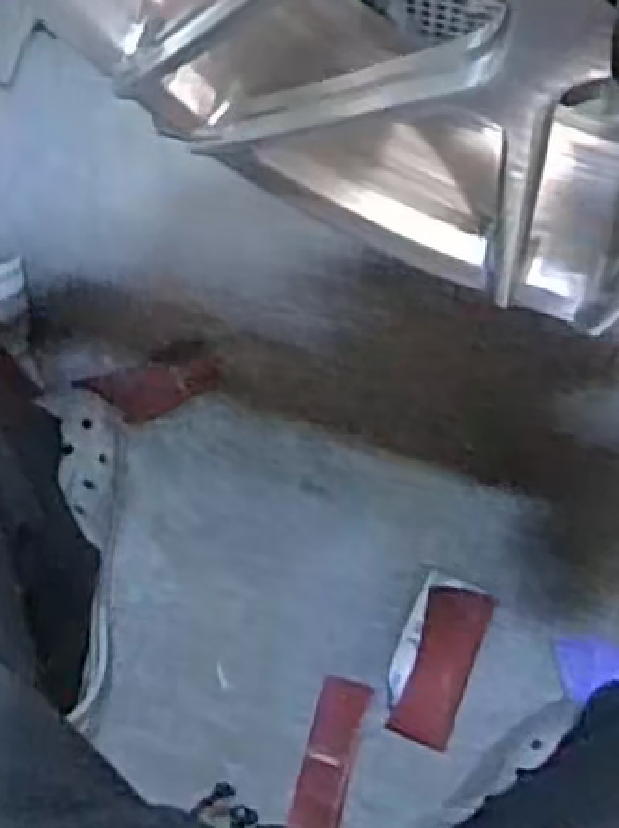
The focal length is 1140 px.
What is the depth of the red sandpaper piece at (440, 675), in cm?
88.5
